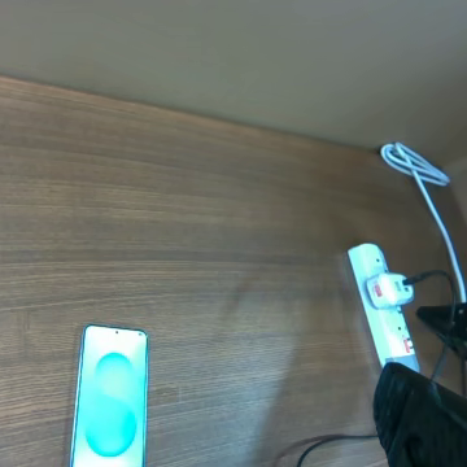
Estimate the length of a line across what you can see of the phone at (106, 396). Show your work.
Real size ~ 6.8 cm
Edges: (76, 395), (145, 398)
Apparent size = sqrt((145 - 76)**2 + (398 - 395)**2) = 69 px
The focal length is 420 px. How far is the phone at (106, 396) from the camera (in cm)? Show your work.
Distance = focal length * real size / apparent size = 420 * 6.8 / 69 = 41.4 cm
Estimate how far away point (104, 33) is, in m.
0.47
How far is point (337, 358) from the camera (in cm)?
57.2
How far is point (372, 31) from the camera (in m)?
0.54
